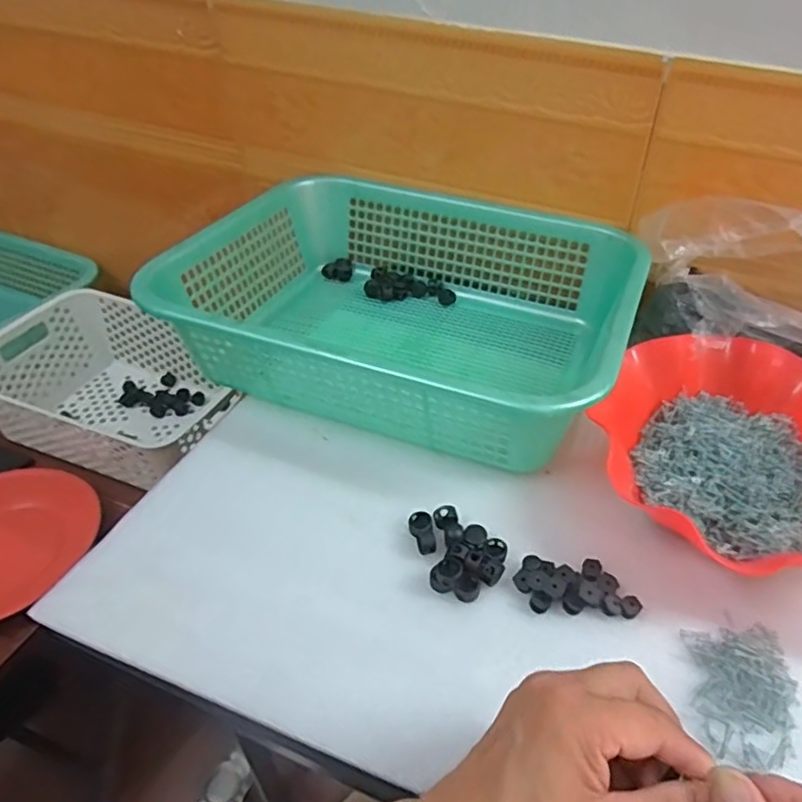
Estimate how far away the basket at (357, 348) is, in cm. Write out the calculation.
Edge pixels: (154, 257), (613, 388)
True span ≈ 43.7 cm
Apparent span = √((613 − 154)² + (388 − 257)²) = 477 px
Focal length ≈ 620 px
Depth = focal length × true span / apparent span = 620 × 43.7 / 477 = 56.8 cm
